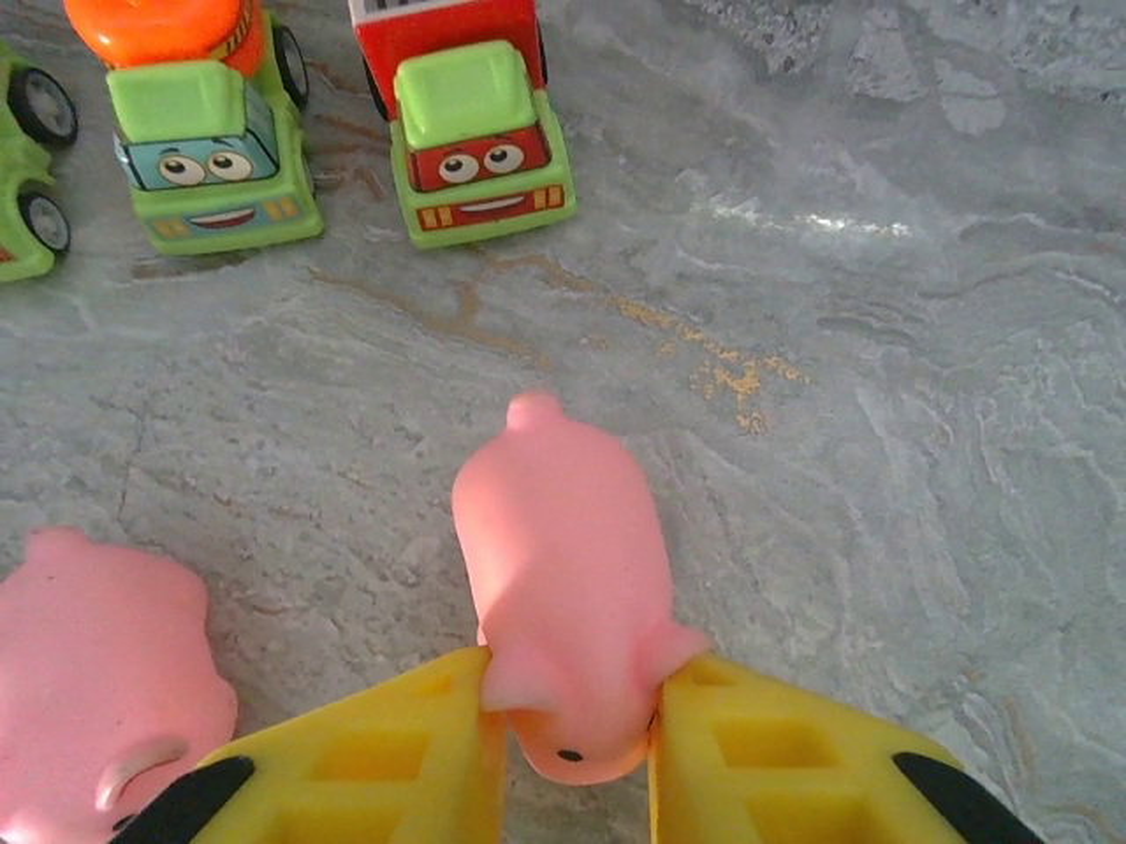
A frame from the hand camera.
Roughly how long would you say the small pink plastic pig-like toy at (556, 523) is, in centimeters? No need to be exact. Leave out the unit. 5
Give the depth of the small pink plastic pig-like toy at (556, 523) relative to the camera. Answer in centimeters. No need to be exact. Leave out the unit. 9
